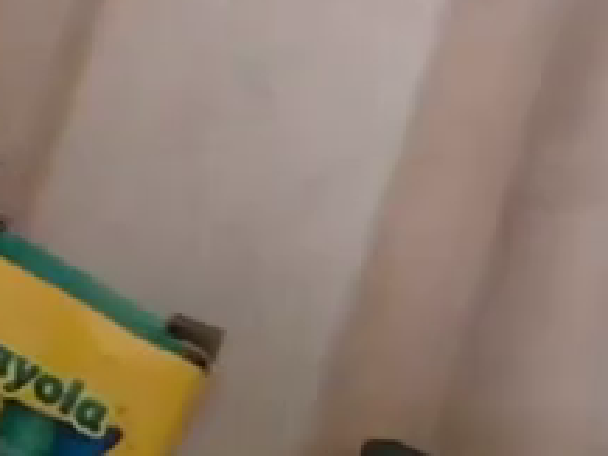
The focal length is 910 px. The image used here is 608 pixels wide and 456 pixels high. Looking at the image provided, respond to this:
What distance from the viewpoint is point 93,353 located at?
0.334ft

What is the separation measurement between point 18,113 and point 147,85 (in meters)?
0.018

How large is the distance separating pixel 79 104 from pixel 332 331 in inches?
1.75

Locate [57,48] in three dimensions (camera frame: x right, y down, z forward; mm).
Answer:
(-33, -24, 121)

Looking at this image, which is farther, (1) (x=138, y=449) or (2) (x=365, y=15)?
(2) (x=365, y=15)

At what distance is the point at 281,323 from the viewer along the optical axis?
11.7cm

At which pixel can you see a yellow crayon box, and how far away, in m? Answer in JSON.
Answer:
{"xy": [12, 418], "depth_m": 0.099}

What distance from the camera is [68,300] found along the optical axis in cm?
10.2

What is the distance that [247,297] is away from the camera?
118mm

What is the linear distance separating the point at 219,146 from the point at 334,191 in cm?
1.6

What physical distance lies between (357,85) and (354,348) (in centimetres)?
3.3

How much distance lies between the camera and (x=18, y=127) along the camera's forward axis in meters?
0.119

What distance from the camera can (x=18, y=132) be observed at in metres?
0.119

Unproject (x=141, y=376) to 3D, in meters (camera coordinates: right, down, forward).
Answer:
(-0.019, 0.017, 0.103)

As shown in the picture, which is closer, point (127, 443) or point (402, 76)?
point (127, 443)

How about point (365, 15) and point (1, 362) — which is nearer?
point (1, 362)

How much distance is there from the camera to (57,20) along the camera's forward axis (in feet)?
0.399

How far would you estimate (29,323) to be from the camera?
101 mm
